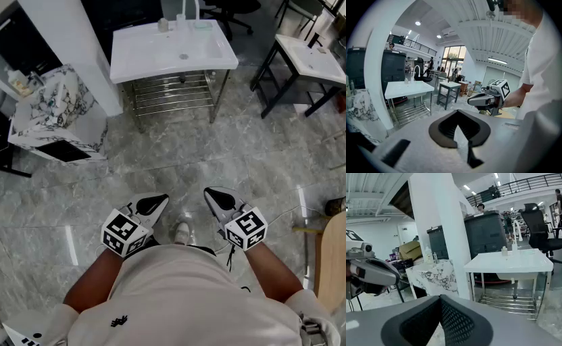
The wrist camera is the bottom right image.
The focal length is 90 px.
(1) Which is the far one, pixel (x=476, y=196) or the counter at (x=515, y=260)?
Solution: pixel (x=476, y=196)
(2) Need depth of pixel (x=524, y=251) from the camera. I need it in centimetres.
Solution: 89.6 centimetres
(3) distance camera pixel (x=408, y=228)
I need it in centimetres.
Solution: 421.5 centimetres
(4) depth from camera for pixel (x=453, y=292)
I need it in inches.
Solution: 49.1 inches
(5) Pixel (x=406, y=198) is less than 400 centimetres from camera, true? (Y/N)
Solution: Y
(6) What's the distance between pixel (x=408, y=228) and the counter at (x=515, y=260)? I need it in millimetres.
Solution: 4754 millimetres
